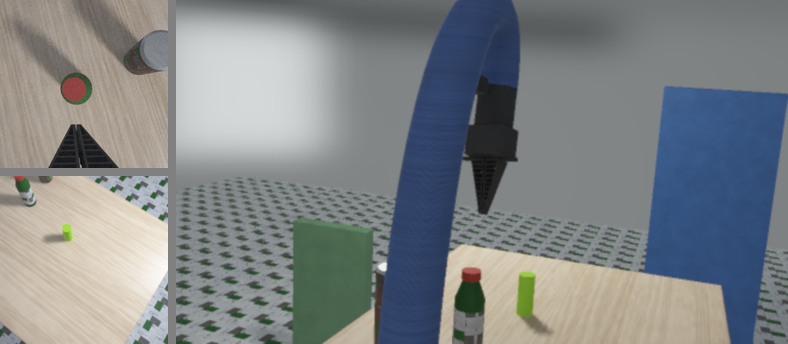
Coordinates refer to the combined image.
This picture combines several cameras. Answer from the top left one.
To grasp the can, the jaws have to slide right.
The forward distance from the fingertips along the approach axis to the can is nine centimetres.
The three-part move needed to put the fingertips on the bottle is one centimetre right, one centimetre up and nine centimetres forward.
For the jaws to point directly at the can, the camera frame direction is up.
